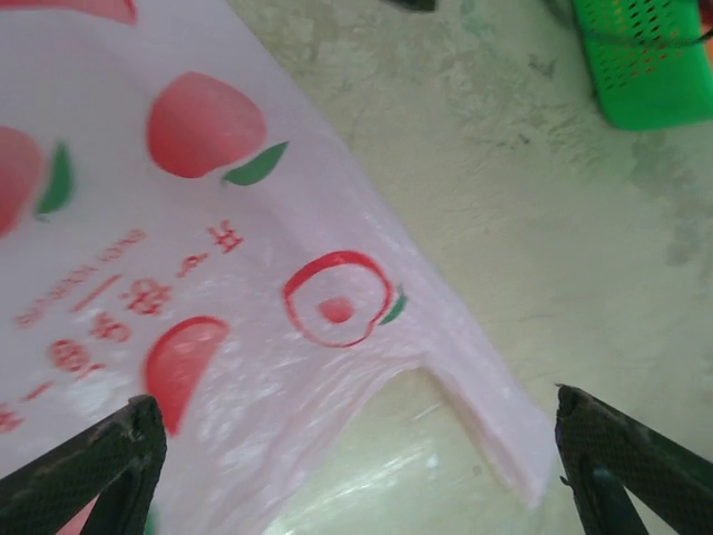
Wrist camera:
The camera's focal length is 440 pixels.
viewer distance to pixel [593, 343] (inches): 14
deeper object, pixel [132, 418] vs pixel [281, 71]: pixel [281, 71]
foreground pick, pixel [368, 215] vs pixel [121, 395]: pixel [121, 395]
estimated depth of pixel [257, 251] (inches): 9
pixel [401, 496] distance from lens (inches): 11
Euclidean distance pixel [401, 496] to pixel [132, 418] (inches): 9
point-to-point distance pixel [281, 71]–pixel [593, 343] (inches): 12
